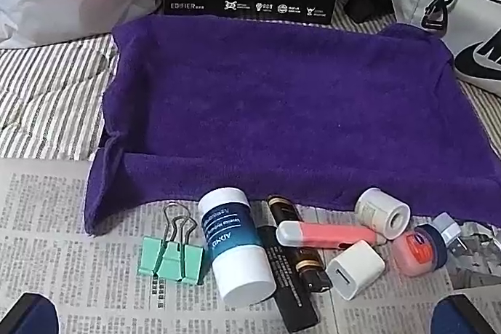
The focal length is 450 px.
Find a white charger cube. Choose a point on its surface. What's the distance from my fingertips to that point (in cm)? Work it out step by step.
Where the fingertips would meet: at (245, 286), depth ≈ 13.1 cm
White charger cube: at (355, 268), depth ≈ 28.4 cm
Ahead = object depth - fingertip depth = 28.4 - 13.1 = 15.3 cm
Right of the fingertips ≈ 7.2 cm
Down from the fingertips ≈ 3.0 cm
Distance = √(ahead² + right² + down²) = √(15.3² + 7.2² + 3.0²) = 17.2 cm
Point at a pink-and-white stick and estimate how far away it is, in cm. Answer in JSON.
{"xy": [321, 233], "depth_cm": 30.3}
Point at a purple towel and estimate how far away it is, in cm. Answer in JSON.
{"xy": [290, 100], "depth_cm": 42.4}
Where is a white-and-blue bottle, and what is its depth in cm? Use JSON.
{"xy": [231, 247], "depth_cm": 27.9}
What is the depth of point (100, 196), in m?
0.293
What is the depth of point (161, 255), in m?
0.294
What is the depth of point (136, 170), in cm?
31.5
